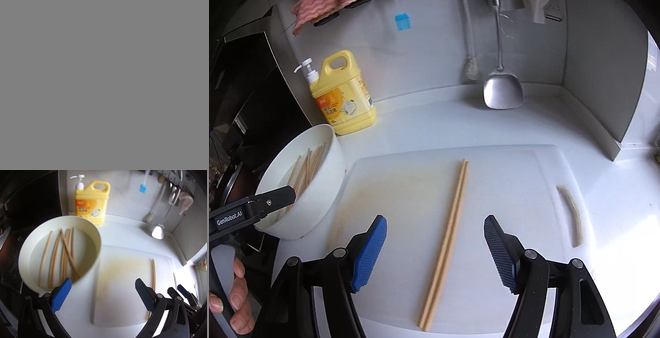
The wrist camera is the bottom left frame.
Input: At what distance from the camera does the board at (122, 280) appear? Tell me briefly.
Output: Close to 23.2 cm.
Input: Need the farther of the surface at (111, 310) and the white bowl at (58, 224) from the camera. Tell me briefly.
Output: Looks like the white bowl at (58, 224).
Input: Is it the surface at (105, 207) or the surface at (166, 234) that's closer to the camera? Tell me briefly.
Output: The surface at (105, 207) is closer to the camera.
